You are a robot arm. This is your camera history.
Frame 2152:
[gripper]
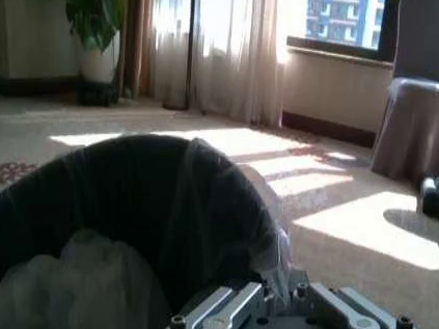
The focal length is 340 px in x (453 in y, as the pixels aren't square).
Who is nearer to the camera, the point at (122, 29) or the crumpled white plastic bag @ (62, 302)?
The crumpled white plastic bag @ (62, 302) is in front.

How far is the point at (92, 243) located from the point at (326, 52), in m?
Just about 2.5 metres.

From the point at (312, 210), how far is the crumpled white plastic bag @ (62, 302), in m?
About 1.3 metres.

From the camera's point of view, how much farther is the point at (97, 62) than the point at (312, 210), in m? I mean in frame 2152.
That's about 1.2 metres.

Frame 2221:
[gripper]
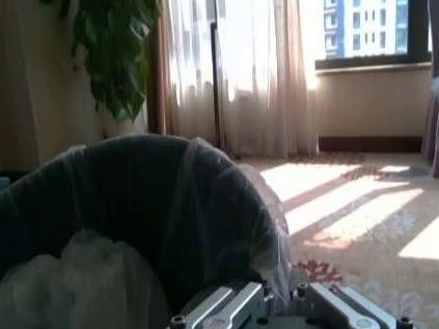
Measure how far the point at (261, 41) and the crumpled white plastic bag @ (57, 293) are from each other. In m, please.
Straight line: 2.6 metres.

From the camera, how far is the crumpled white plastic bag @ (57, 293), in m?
It's 0.2 metres away.

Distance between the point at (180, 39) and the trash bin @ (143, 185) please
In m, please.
Around 2.9 metres.

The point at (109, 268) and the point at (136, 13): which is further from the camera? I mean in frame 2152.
I'd go with the point at (136, 13).

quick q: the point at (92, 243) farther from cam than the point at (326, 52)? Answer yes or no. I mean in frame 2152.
No

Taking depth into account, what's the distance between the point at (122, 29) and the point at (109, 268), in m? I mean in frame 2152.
Straight line: 2.8 metres.

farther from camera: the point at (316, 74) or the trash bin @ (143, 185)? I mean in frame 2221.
The point at (316, 74) is further.

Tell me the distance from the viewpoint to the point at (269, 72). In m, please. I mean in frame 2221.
Roughly 2.6 metres from the viewpoint.

